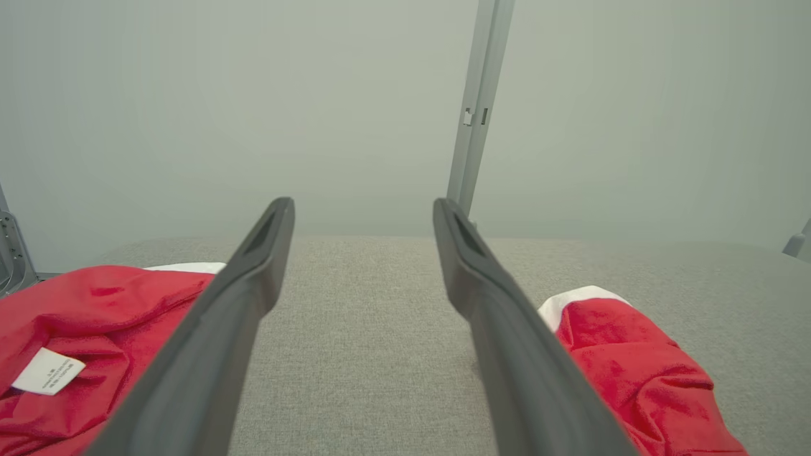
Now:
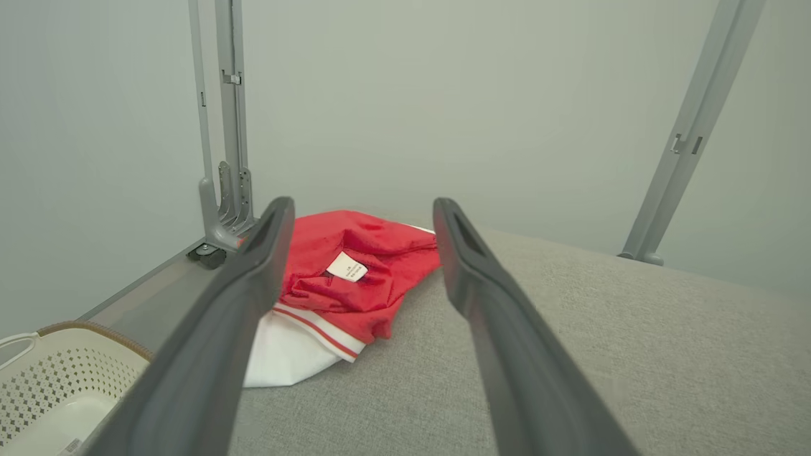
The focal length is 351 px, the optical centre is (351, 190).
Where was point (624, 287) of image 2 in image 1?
[428, 276]
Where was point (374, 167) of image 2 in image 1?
[181, 183]
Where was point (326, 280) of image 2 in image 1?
[5, 405]
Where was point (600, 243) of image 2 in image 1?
[421, 218]
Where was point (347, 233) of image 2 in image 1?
[41, 320]
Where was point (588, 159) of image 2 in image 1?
[396, 141]
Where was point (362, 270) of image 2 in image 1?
[75, 368]
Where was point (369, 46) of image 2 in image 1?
[139, 39]
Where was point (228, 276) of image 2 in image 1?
on the gripper
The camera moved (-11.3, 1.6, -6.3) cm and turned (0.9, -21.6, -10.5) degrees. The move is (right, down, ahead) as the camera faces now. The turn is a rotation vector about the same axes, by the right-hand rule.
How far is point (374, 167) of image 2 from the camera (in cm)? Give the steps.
In image 1: (181, 183)
Lens distortion: small
Corrected for the turn = (181, 183) rotated by (-0.9, 21.6, 10.5) degrees = (327, 173)
Parallax in x = 327 - 374 = -47 px
Pixels from centre = 327 - 351 = -24 px
Depth = (focal length × move right - pixels from centre × move ahead) / parallax = (351 × (-11.3) - (-24) × (-6.3)) / (-47) = (-3966.3 - 151.2) / (-47) = -4117.5 / (-47) = 87.6 cm
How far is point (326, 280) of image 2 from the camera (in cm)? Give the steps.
In image 1: (5, 405)
Lens distortion: too large to triangulate
Depth by eye ≈ 31.4 cm
